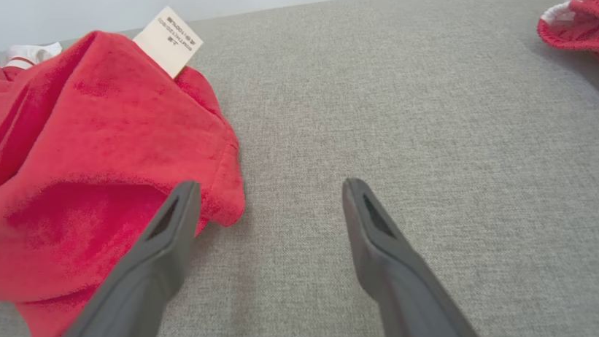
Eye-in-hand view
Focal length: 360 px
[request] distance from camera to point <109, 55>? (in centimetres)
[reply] approx. 15.4 cm
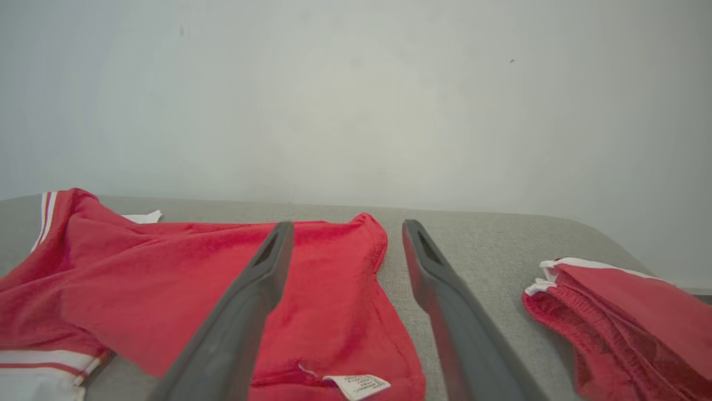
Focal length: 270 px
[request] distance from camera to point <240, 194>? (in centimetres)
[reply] approx. 61.1 cm
